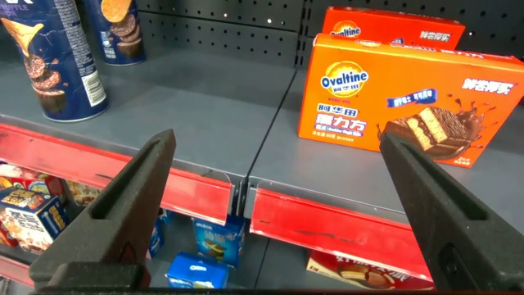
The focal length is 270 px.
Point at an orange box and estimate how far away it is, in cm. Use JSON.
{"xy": [386, 27], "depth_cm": 35.2}
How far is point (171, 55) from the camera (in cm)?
46.8
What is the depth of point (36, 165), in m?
0.297
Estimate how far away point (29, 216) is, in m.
0.524
